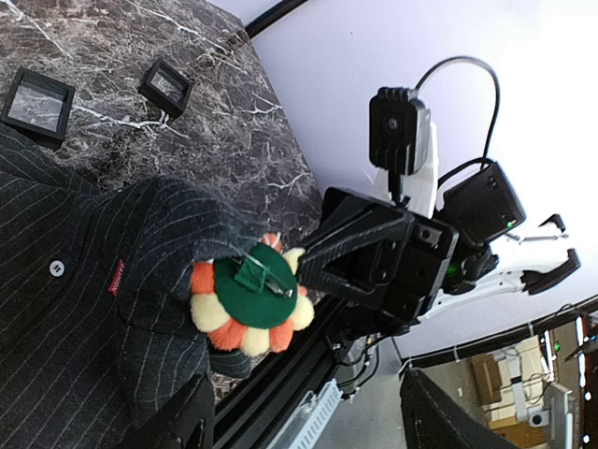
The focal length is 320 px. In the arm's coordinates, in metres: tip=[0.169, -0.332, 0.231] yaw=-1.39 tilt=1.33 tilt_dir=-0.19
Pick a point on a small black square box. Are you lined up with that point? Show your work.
Small black square box: pixel (38, 102)
Where the gripper would land if lowered straight down: (106, 397)
Gap right in the image ≈ -0.154 m
Gap up in the image ≈ 0.219 m
Image right, in the arm's axes = (cos(yaw), sin(yaw)) = (cos(-1.39), sin(-1.39)) = (0.180, -0.984)
Image up, in the arm's axes = (-sin(yaw), cos(yaw)) = (0.984, 0.180)
Move = gap right × image right + gap up × image up = -0.154 × (0.180, -0.984) + 0.219 × (0.984, 0.180) = (0.188, 0.191) m
New position = tip + move = (0.169, -0.332) + (0.188, 0.191) = (0.357, -0.141) m
Length of the move = √(0.188² + 0.191²) = 0.268 m
Lined up (within 0.02 m)? 0.268 ≥ 0.02, so no
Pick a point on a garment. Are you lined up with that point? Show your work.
Garment: pixel (100, 340)
Where the gripper would land if lowered straight down: (106, 397)
Gap right in the image ≈ -0.012 m
Gap up in the image ≈ 0.037 m
Image right, in the arm's axes = (cos(yaw), sin(yaw)) = (cos(-1.39), sin(-1.39)) = (0.180, -0.984)
Image up, in the arm's axes = (-sin(yaw), cos(yaw)) = (0.984, 0.180)
Move = gap right × image right + gap up × image up = -0.012 × (0.180, -0.984) + 0.037 × (0.984, 0.180) = (0.034, 0.018) m
New position = tip + move = (0.169, -0.332) + (0.034, 0.018) = (0.203, -0.314) m
Length of the move = √(0.034² + 0.018²) = 0.038 m
Lined up (within 0.02 m)? 0.038 ≥ 0.02, so no
